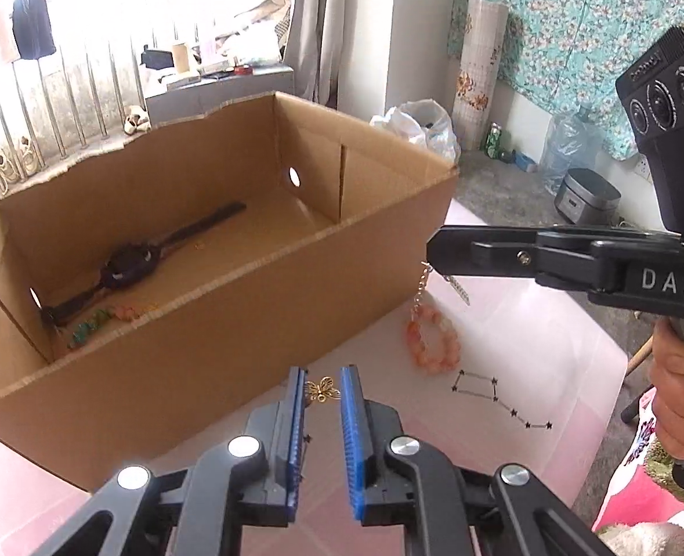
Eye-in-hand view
the open cardboard box @ [213, 367] observed depth: 159 millimetres.
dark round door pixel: Not in frame.
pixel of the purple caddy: Not in the image.
line length the point at [594, 199] to the point at [270, 185]: 1280 millimetres.
pixel of the dark wristwatch: [131, 266]
range to the pink tablecloth @ [520, 367]: 227 millimetres.
